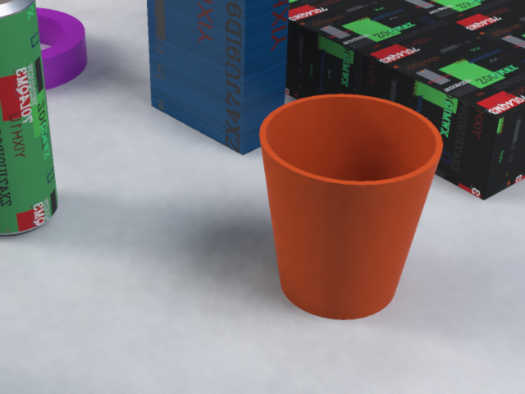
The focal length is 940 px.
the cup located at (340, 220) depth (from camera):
43 centimeters.
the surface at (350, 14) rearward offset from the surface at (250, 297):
17 centimeters.
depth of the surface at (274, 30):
57 centimeters.
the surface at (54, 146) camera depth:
61 centimeters.
